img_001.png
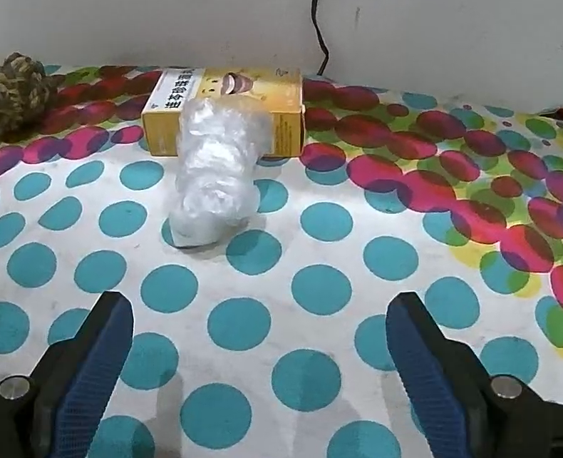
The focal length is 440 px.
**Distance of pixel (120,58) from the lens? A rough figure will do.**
Approximately 327 millimeters

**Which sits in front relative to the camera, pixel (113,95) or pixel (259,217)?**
Pixel (259,217)

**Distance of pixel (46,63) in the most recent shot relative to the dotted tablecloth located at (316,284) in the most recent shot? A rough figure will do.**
Approximately 335 millimeters

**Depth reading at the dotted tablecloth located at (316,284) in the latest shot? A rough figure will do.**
Approximately 179 millimeters

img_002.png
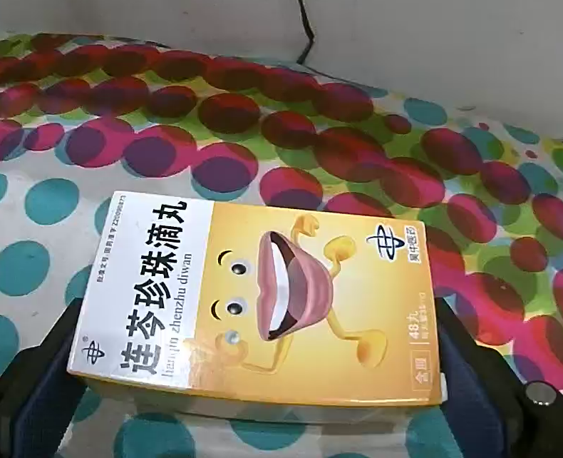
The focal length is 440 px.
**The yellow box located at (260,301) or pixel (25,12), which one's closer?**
The yellow box located at (260,301)

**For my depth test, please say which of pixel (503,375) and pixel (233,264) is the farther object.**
Pixel (233,264)

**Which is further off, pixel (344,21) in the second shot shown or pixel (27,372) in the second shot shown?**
Pixel (344,21) in the second shot shown

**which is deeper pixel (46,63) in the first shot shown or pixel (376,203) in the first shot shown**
Pixel (46,63) in the first shot shown

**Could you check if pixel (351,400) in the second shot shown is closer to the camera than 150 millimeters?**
Yes

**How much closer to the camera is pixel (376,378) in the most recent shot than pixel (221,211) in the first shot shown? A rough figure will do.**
80 millimeters

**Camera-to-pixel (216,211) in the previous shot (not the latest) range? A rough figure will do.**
Approximately 173 millimeters

